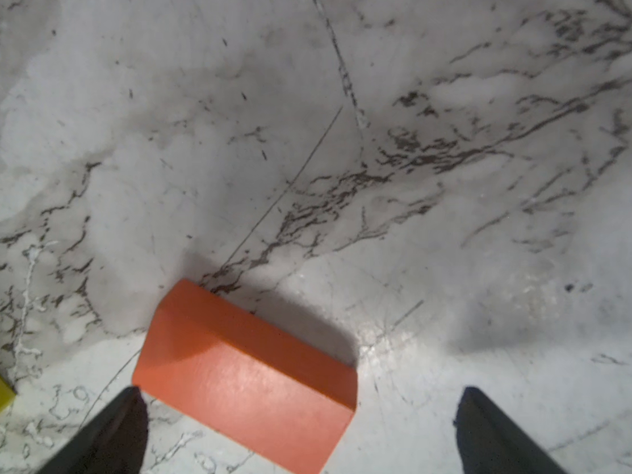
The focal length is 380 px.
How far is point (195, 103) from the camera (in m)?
0.103
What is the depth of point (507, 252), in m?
0.099
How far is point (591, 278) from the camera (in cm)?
9.7
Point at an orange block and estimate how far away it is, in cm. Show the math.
Pixel: (222, 366)
Opposite edges: (149, 328), (344, 431)
Span in the image = sqrt((344 - 149)^2 + (431 - 328)^2) = 221 px
Real span ≈ 6.0 cm
Distance = focal length * real span / span in the image = 380 * 6.0 / 221 = 10.3 cm
